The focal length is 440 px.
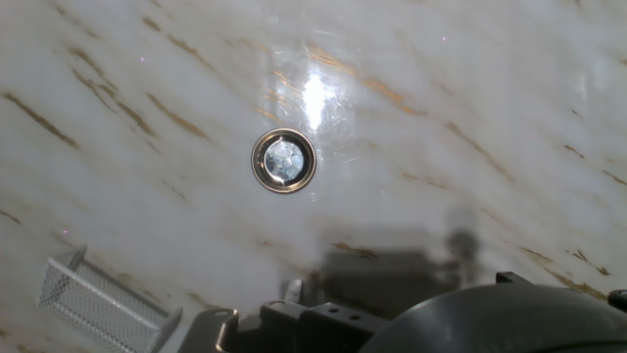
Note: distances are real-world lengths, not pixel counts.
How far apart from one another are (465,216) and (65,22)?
0.426 meters

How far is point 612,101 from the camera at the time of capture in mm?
425

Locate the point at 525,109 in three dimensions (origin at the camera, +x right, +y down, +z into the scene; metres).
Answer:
(0.196, -0.066, 0.425)

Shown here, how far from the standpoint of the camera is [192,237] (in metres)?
0.429

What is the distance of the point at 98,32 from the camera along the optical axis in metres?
0.424

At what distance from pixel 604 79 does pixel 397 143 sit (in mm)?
207

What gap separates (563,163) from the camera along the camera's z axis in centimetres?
42.6

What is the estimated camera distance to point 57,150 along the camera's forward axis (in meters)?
0.427

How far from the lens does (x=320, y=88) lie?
425 millimetres

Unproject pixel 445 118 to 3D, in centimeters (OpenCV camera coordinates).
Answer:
(12.0, -5.8, 42.5)

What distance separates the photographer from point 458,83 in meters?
0.424

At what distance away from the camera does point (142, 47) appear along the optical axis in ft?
1.392

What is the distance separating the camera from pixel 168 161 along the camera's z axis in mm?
427

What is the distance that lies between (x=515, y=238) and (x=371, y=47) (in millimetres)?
230

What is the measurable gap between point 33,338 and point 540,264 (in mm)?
498

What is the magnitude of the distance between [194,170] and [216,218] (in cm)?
5.1

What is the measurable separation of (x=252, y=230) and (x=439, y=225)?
18.1cm

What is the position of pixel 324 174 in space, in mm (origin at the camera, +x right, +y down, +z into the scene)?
(5, -4, 427)
